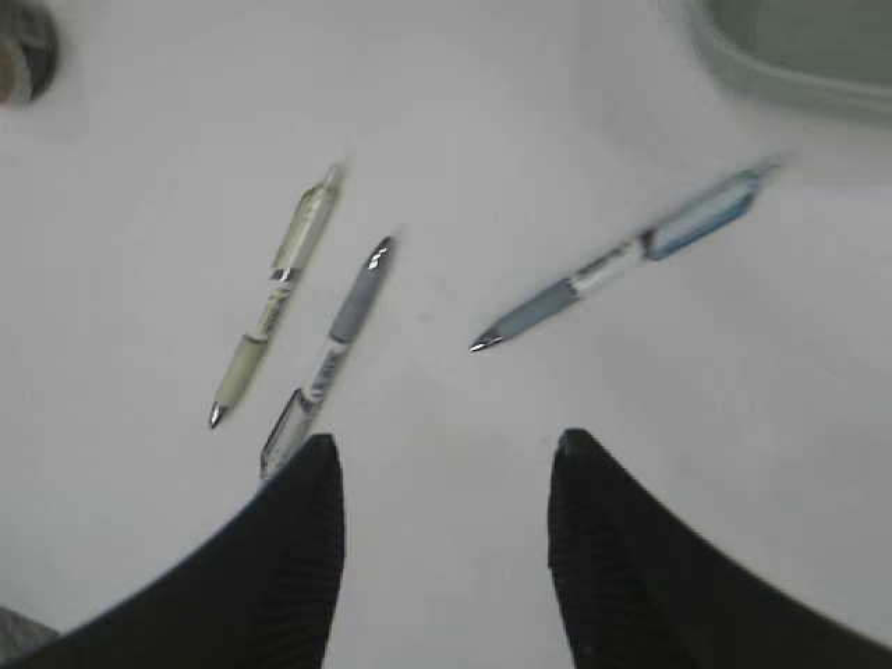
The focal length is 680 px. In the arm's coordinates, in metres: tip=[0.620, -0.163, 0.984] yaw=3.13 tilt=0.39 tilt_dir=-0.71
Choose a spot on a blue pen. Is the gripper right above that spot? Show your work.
Blue pen: pixel (627, 255)
Going straight down, the gripper lands at: (562, 290)
Error right in the picture ≈ 0.027 m
Error up in the picture ≈ 0.016 m
Picture right, in the arm's axes = (cos(yaw), sin(yaw)) = (cos(3.13), sin(3.13)) = (-1.000, 0.012)
Picture up, in the arm's axes = (-sin(yaw), cos(yaw)) = (-0.012, -1.000)
Move = error right × picture right + error up × picture up = 0.027 × (-1.000, 0.012) + 0.016 × (-0.012, -1.000) = (-0.027, -0.016) m
Target = tip + move = (0.620, -0.163) + (-0.027, -0.016) = (0.593, -0.179) m
Distance to move = √((-0.027)² + (-0.016)²) = 0.031 m
Lined up (within 0.02 m)? 0.031 ≥ 0.02, so no
